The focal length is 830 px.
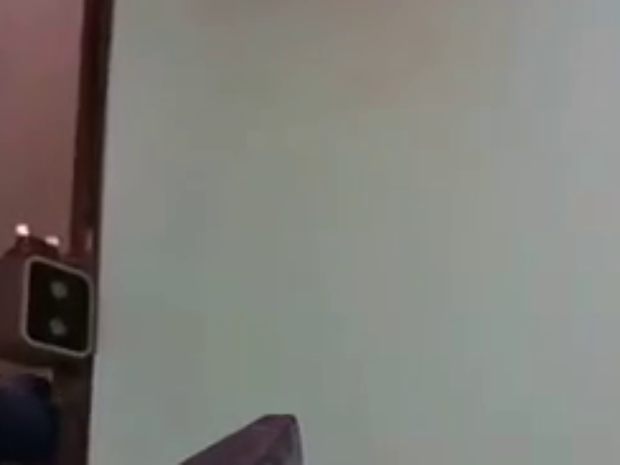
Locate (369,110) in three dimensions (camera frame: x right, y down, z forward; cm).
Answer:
(3.3, -6.2, 43.6)

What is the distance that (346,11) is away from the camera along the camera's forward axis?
463mm

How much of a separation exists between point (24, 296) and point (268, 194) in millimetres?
123

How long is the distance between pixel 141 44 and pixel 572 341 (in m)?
0.302

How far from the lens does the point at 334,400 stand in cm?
39.0

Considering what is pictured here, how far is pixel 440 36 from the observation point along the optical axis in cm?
43.4

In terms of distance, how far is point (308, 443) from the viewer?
0.387m

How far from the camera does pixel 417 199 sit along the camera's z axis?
1.339ft

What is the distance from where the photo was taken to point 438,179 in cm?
40.7

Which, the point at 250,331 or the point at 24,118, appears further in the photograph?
the point at 24,118

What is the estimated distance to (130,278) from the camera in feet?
1.503

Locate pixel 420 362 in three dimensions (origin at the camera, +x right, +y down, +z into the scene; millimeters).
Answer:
(52, 60, 379)

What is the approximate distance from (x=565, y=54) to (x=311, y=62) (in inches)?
5.35

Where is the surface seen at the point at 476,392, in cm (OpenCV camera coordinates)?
(7.5, 7.2, 36.3)

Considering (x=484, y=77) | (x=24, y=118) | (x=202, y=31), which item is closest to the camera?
(x=484, y=77)

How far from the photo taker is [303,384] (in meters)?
0.399

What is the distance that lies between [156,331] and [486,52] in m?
0.219

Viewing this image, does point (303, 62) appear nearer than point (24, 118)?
Yes

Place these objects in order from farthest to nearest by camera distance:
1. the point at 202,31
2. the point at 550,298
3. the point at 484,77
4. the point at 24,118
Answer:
1. the point at 24,118
2. the point at 202,31
3. the point at 484,77
4. the point at 550,298

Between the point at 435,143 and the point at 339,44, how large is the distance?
83 mm

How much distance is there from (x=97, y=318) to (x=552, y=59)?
0.267m

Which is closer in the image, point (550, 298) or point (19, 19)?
point (550, 298)

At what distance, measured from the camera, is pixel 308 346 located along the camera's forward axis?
0.404 m
